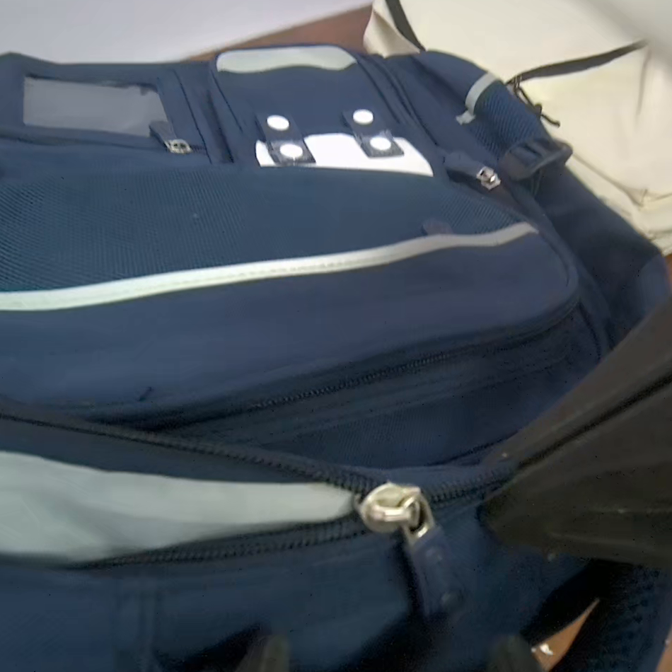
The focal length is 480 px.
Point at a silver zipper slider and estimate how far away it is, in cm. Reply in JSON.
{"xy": [395, 507], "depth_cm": 10.7}
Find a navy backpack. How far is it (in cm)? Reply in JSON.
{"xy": [173, 322], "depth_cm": 15.3}
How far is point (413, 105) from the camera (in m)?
0.297
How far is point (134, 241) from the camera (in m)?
0.170
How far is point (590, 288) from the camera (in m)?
0.216
